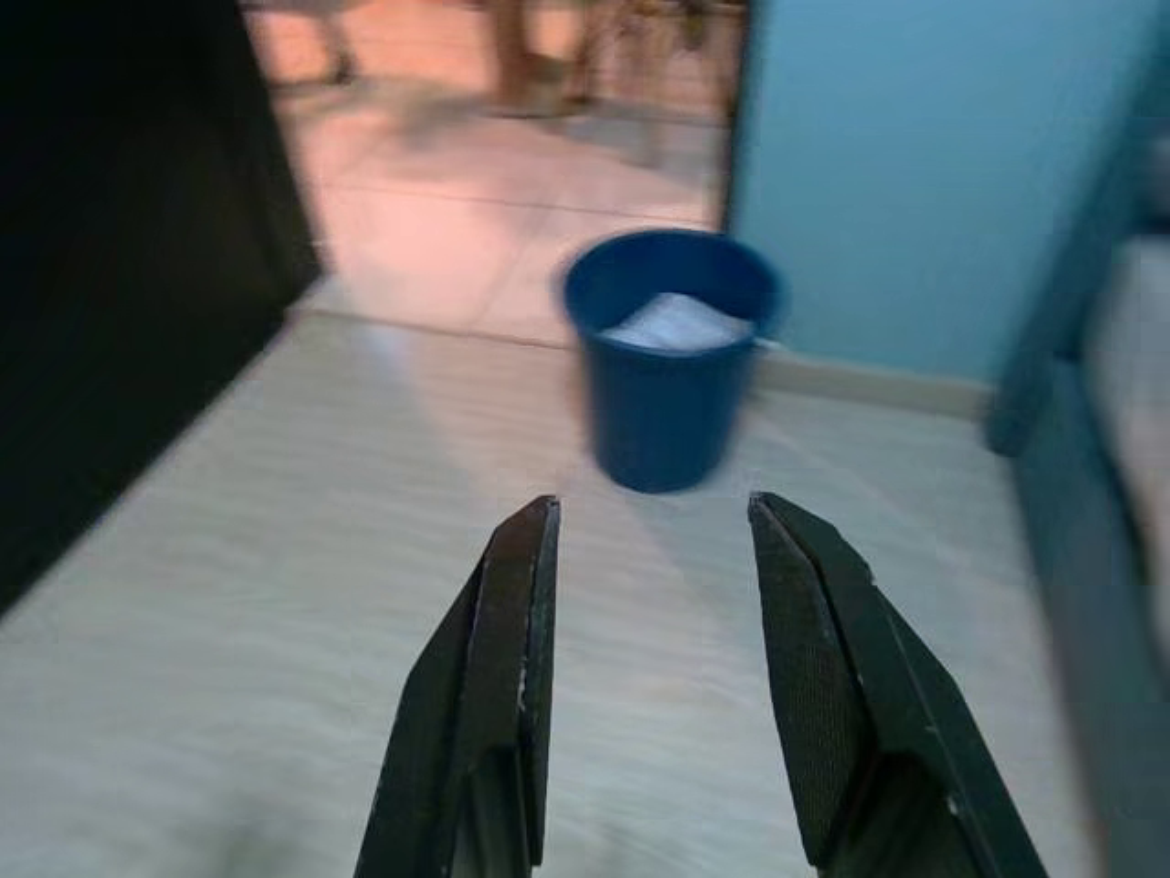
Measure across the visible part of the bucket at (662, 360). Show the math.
Physical span ≈ 20.1 cm
Opposite edges: (588, 375), (757, 341)
Span in the image = √((757 − 588)² + (375 − 341)²) = 172 px
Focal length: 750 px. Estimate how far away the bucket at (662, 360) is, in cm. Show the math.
Depth = focal length × physical span ÷ span in the image = 750 × 20.1 ÷ 172 = 87.6 cm
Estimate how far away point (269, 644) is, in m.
0.891
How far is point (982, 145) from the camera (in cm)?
89.1
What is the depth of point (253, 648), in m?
0.888
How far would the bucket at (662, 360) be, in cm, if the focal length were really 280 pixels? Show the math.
Depth = focal length × physical span ÷ span in the image = 280 × 20.1 ÷ 172 = 32.7 cm
